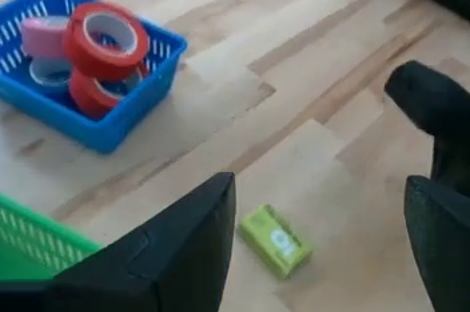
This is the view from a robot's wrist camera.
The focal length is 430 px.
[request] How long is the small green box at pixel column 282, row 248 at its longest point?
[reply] 5.0 cm.
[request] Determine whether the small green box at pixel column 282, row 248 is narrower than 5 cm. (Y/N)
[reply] Y
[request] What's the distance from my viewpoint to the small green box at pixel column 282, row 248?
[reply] 30.2 cm or so.
